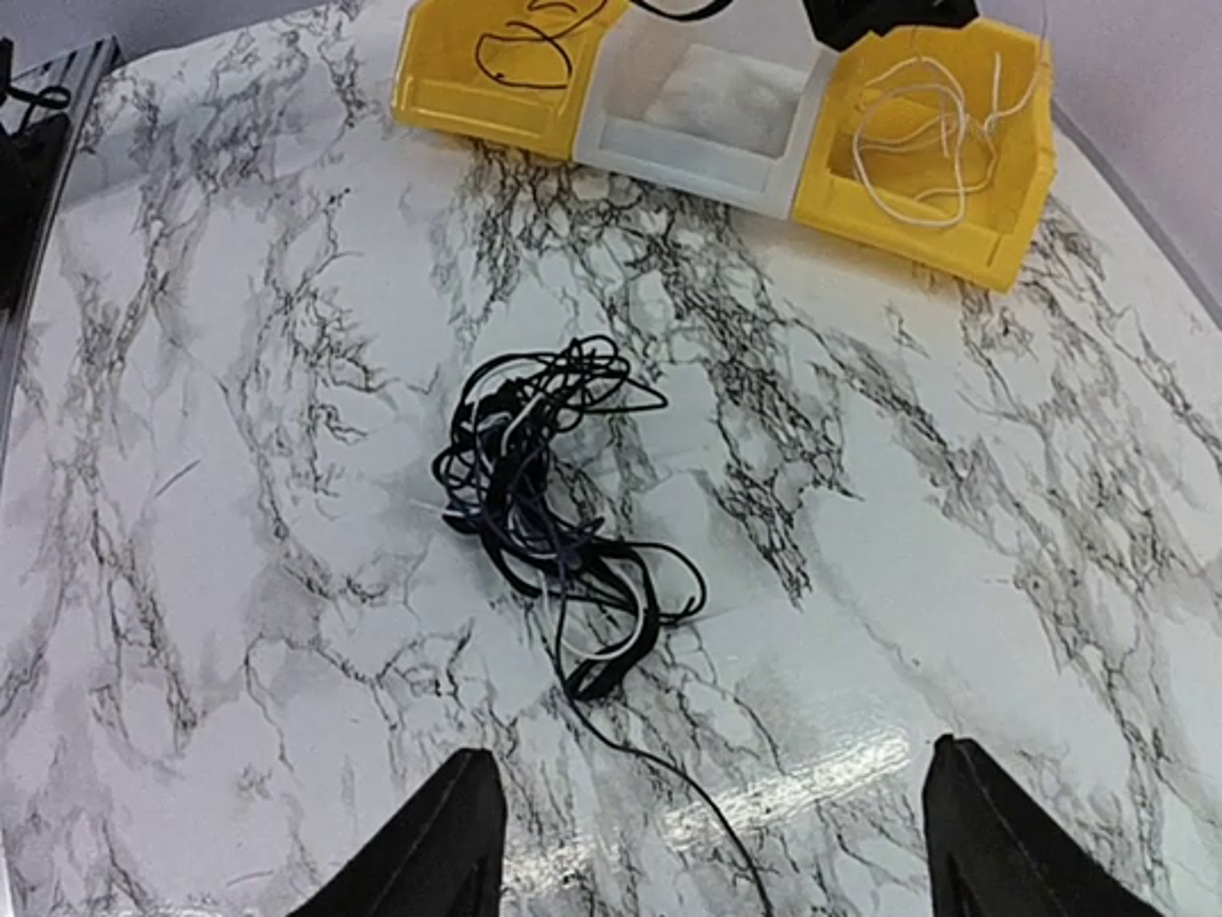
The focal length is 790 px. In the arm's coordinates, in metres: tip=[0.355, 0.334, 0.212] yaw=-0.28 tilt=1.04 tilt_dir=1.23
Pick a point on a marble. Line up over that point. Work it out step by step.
Marble: pixel (1027, 523)
Where the gripper would land: (663, 829)
Error right in the image ≈ 0.166 m
Error up in the image ≈ 0.126 m
Image right, in the arm's axes = (cos(yaw), sin(yaw)) = (cos(-0.28), sin(-0.28)) = (0.961, -0.276)
Image up, in the arm's axes = (-sin(yaw), cos(yaw)) = (0.276, 0.961)
Move = error right * image right + error up * image up = 0.166 * (0.961, -0.276) + 0.126 * (0.276, 0.961) = (0.194, 0.075) m
New position = tip + move = (0.355, 0.334) + (0.194, 0.075) = (0.549, 0.409) m
Length of the move = sqrt(0.194^2 + 0.075^2) = 0.208 m
Lined up already (within 0.02 m)? 0.208 >= 0.02, so no
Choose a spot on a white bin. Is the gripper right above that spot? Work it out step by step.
White bin: pixel (701, 106)
Where the gripper would land: (663, 829)
Error right in the image ≈ 0.016 m
Error up in the image ≈ 0.402 m
Image right, in the arm's axes = (cos(yaw), sin(yaw)) = (cos(-0.28), sin(-0.28)) = (0.961, -0.276)
Image up, in the arm's axes = (-sin(yaw), cos(yaw)) = (0.276, 0.961)
Move = error right * image right + error up * image up = 0.016 * (0.961, -0.276) + 0.402 * (0.276, 0.961) = (0.126, 0.382) m
New position = tip + move = (0.355, 0.334) + (0.126, 0.382) = (0.481, 0.716) m
Length of the move = sqrt(0.126^2 + 0.382^2) = 0.402 m
Lined up (within 0.02 m)? 0.402 >= 0.02, so no
